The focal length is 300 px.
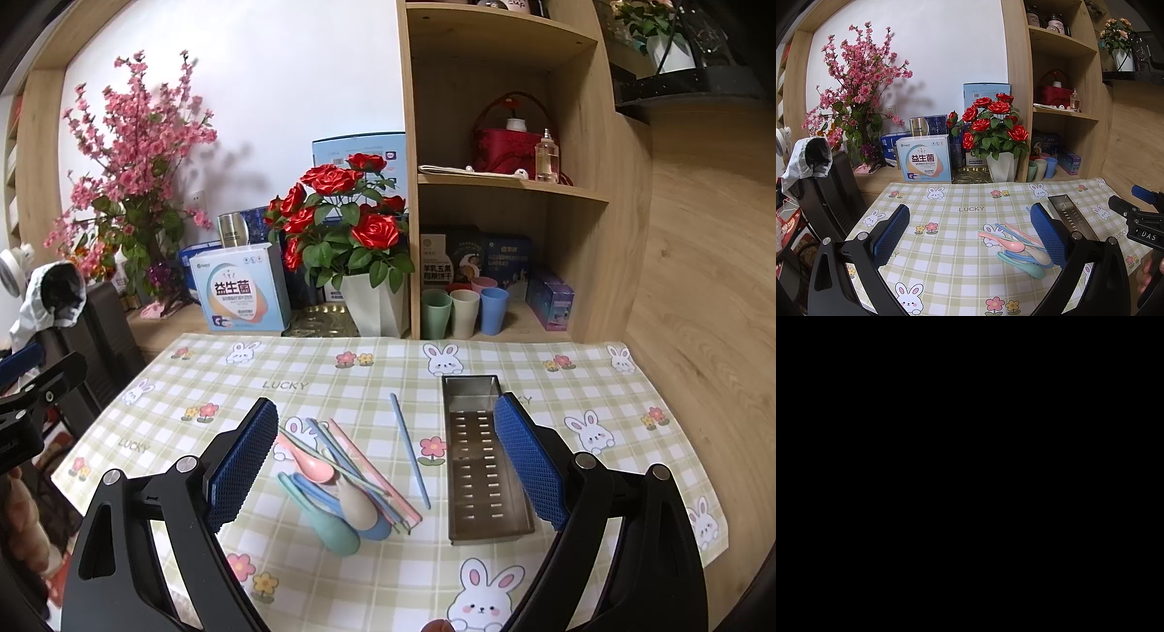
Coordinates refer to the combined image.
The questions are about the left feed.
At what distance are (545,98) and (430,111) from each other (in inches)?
14.24

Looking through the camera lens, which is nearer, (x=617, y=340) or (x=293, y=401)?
(x=293, y=401)

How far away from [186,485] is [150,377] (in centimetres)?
72.9

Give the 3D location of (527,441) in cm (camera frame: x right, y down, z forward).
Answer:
(4.6, 3.8, 8.2)

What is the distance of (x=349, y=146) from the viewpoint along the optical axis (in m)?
0.73

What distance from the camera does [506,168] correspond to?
2.047 ft

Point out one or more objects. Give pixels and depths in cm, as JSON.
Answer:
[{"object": "tray", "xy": [487, 462], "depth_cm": 37.2}, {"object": "single blue chopstick", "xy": [411, 457], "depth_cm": 39.3}, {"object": "bench", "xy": [340, 574], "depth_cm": 24.3}]

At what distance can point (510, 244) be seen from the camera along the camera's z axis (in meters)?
0.80

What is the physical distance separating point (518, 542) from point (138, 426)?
667 mm

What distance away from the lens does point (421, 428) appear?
44.3cm

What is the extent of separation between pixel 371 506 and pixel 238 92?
3.911 feet

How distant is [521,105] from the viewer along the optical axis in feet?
1.98

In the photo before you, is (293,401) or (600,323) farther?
(600,323)

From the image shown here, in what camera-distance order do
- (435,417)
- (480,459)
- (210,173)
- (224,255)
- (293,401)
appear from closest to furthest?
(480,459)
(435,417)
(293,401)
(224,255)
(210,173)

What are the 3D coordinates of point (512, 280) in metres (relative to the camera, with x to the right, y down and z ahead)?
(0.392, -0.129, 0.845)

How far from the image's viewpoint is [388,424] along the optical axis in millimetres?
454

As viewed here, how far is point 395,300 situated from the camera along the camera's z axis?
648mm

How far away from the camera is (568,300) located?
66.0 cm
